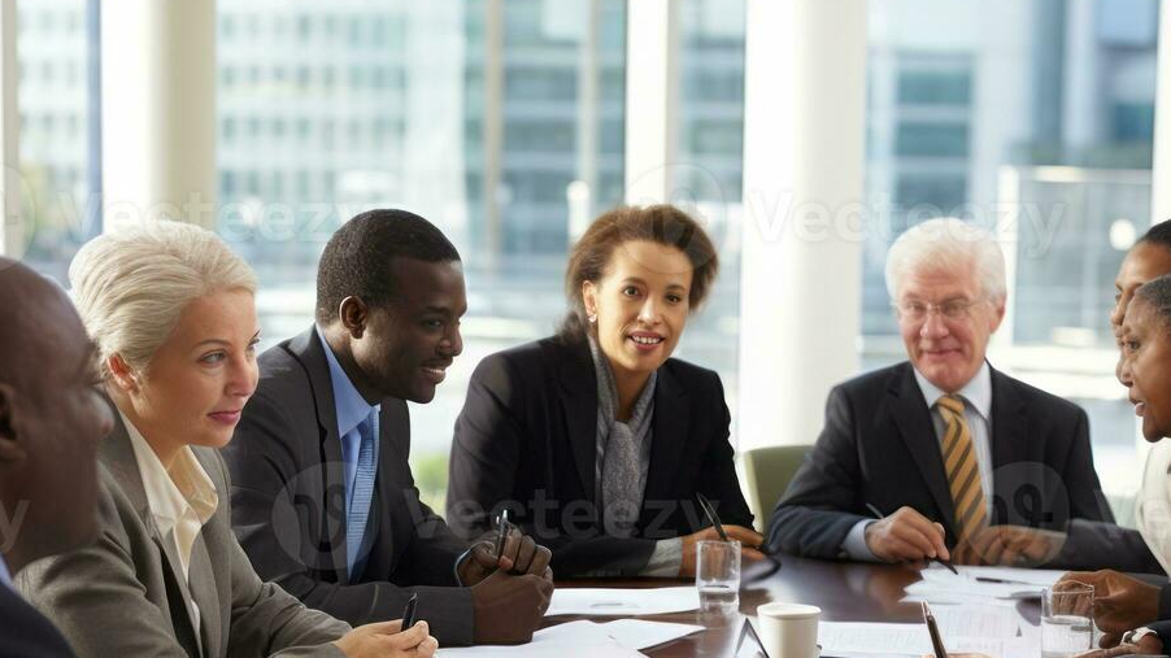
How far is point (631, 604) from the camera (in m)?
3.418
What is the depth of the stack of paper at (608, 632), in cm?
305.5
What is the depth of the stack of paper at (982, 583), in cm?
367.0
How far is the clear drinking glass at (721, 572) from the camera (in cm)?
329.1
